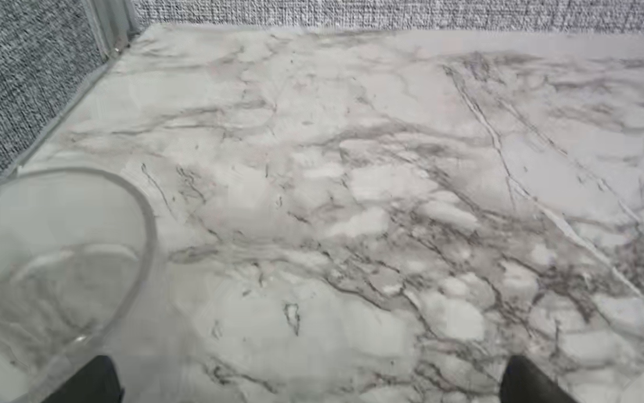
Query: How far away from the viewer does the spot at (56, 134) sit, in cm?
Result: 29.8
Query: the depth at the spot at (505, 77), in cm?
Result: 36.7
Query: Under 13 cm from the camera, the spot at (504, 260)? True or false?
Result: false
